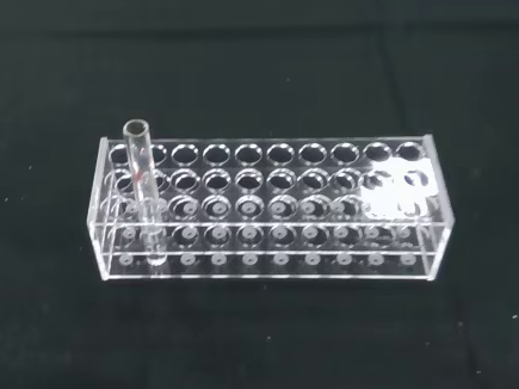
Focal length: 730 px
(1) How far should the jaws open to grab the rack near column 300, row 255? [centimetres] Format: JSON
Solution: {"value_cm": 10.3}
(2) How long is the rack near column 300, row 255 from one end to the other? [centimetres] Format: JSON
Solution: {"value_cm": 24.7}
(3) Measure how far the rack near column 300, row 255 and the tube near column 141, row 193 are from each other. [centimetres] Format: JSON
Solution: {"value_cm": 14.3}
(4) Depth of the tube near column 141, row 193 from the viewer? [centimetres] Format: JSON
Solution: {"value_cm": 49.2}
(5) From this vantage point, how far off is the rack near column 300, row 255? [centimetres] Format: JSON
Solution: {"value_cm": 55.7}
